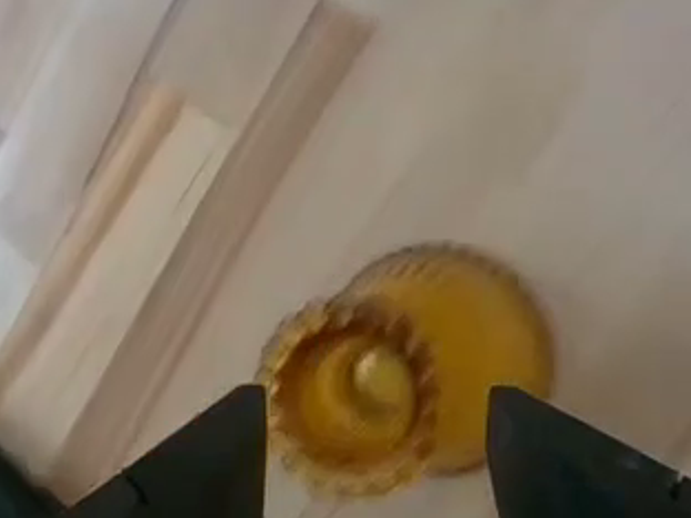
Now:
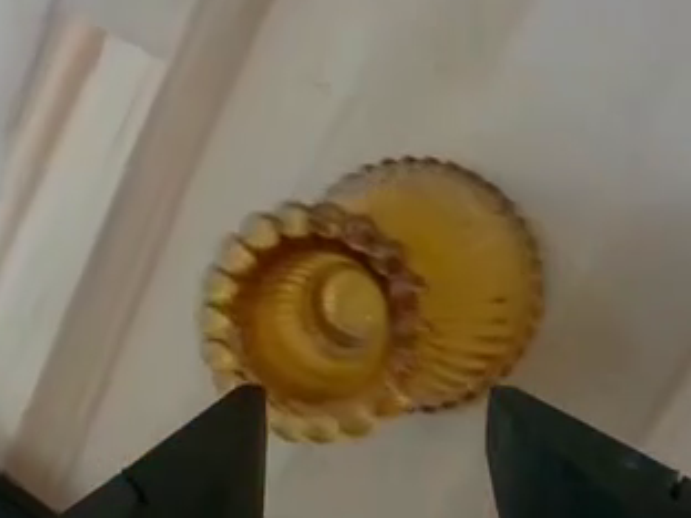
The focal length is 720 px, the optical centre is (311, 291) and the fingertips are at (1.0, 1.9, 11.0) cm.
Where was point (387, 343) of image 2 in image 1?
[410, 421]
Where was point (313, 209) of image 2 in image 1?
[359, 300]
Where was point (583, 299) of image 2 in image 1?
[590, 382]
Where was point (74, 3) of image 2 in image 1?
[160, 71]
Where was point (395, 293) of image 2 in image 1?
[423, 381]
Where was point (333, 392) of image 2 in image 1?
[359, 457]
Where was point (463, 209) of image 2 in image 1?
[486, 302]
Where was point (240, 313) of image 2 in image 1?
[289, 380]
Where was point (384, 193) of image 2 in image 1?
[420, 285]
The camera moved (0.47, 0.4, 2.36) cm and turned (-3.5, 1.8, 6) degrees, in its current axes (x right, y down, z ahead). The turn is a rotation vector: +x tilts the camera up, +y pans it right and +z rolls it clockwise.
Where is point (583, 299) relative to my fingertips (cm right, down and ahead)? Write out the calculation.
Match in image 1: (590, 382)
Lens distortion: small
Without the rotation = (590, 382) rotated by (3.5, -1.8, -6) degrees = (569, 309)
Shift in x = 569 - 583 = -14 px
Pixels from centre = 569 - 311 = 258 px
Depth = (focal length * move right - pixels from centre * move ahead) / shift = (720 * 0.47 - 258 * 2.36) / (-14) = (338.4 - 608.88) / (-14) = -270.48 / (-14) = 19.3 cm
Right of the camera = (x - centre x) * depth / focal length = (583 - 311) * 19.3 / 720 = 7.3 cm
Down from the camera = (y - centre y) * depth / focal length = (299 - 291) * 19.3 / 720 = 0.2 cm
From the fingertips = (right, down, depth) - fingertips = (7.3, 0.2, 19.3) - (1.0, 1.9, 11.0) = (6.3, -1.7, 8.3) cm
Between the fingers? no
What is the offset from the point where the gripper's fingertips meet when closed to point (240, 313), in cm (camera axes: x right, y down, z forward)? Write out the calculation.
Match in image 1: (289, 380)
Lens distortion: small
Without the rotation = (289, 380) rotated by (3.5, -1.8, -6) degrees = (274, 339)
Shift in x = 274 - 240 = 34 px
Pixels from centre = 274 - 311 = -37 px
Depth = (focal length * move right - pixels from centre * move ahead) / shift = (720 * 0.47 - (-37) * 2.36) / 34 = (338.4 - (-87.32)) / 34 = 425.72 / 34 = 12.5 cm
Right of the camera = (x - centre x) * depth / focal length = (240 - 311) * 12.5 / 720 = -1.2 cm
Down from the camera = (y - centre y) * depth / focal length = (313 - 291) * 12.5 / 720 = 0.4 cm
From the fingertips = (right, down, depth) - fingertips = (-1.2, 0.4, 12.5) - (1.0, 1.9, 11.0) = (-2.2, -1.5, 1.5) cm
Between the fingers? no
